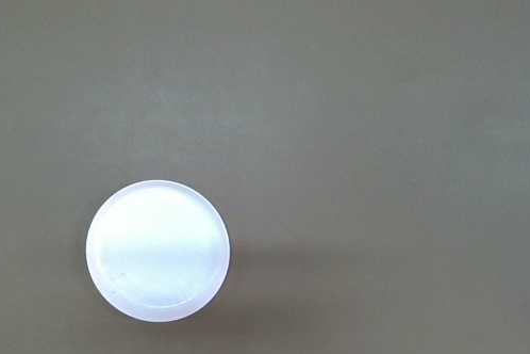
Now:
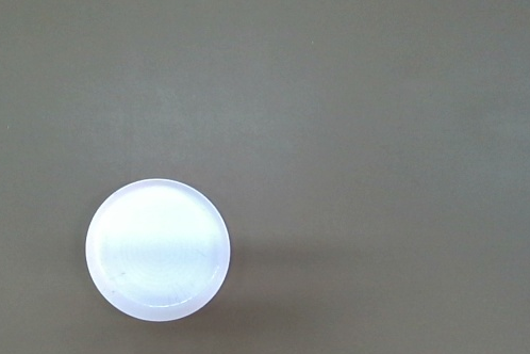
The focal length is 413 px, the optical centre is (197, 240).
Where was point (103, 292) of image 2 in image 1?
[103, 293]
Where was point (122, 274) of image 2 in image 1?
[122, 275]
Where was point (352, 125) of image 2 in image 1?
[351, 128]
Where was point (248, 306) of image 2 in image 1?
[247, 307]
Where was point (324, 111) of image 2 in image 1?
[323, 114]
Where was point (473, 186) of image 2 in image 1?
[470, 189]
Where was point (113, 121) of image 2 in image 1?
[114, 122]
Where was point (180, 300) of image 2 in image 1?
[179, 301]
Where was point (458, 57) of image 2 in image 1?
[455, 62]
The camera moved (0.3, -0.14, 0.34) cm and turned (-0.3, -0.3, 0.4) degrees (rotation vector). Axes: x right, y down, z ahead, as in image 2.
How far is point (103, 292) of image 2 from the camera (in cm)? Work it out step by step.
In image 1: (103, 293)
Lens distortion: small
With the camera's turn undone = (103, 293) rotated by (0.3, 0.3, -0.4) degrees = (106, 291)
Parallax in x = 106 - 103 = 3 px, too small to triangulate
Estimated depth: about 53.9 cm
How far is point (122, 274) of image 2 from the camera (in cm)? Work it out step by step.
In image 1: (122, 275)
Lens distortion: small
With the camera's turn undone = (122, 275) rotated by (0.3, 0.3, -0.4) degrees = (125, 273)
Parallax in x = 125 - 122 = 3 px, too small to triangulate
Estimated depth: about 54.5 cm
